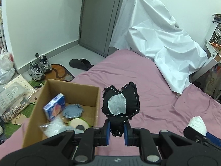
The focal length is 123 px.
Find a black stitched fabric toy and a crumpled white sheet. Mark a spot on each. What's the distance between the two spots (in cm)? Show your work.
Black stitched fabric toy: at (121, 103), depth ≈ 14.6 cm
Crumpled white sheet: at (160, 38), depth ≈ 71.9 cm
Gap in the image plane ≈ 47.0 cm
Depth gap = 71.9 - 14.6 = 57.3 cm
Straight-line distance = √(gap in the image plane² + depth gap²) = √(47.0² + 57.3²) = 74.1 cm
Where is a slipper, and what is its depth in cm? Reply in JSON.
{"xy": [82, 64], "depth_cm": 115.8}
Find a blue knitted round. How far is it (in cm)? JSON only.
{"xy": [72, 112], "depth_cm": 32.0}
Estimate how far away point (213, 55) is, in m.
0.478
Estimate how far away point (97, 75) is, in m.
0.482
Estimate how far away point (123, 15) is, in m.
0.669
